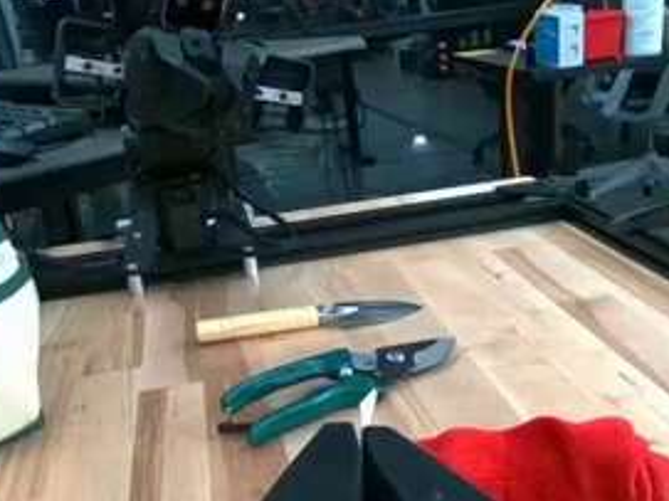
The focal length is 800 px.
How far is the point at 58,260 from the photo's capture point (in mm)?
785

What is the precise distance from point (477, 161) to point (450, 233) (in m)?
2.70

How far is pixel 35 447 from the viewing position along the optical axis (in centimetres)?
47.4

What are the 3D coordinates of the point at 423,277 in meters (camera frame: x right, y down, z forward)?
(0.075, 0.024, 0.686)

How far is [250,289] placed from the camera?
2.311 ft

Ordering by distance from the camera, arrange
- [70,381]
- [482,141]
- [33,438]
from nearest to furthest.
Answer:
[33,438]
[70,381]
[482,141]

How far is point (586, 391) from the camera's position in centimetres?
47.9

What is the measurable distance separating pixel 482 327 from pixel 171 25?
313mm

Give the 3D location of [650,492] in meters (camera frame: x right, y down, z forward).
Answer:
(0.124, 0.095, 0.313)

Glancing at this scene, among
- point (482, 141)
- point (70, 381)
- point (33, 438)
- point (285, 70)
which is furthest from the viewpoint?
point (482, 141)

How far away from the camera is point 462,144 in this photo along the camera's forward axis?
355.6 centimetres

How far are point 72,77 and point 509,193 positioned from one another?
1.625 feet

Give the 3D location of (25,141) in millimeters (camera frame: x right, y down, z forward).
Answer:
(-441, -154, 1133)

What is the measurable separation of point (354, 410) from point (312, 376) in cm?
3.7

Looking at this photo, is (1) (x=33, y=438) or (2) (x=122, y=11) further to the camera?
(2) (x=122, y=11)

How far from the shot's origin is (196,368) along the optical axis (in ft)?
1.84

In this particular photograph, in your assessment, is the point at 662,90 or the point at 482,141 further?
the point at 482,141

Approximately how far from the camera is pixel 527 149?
2953 millimetres

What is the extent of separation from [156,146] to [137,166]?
0.104 feet

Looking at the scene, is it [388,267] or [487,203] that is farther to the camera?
[487,203]

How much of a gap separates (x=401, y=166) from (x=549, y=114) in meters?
0.84

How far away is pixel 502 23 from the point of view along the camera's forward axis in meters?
3.63

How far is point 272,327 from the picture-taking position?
60.8 cm
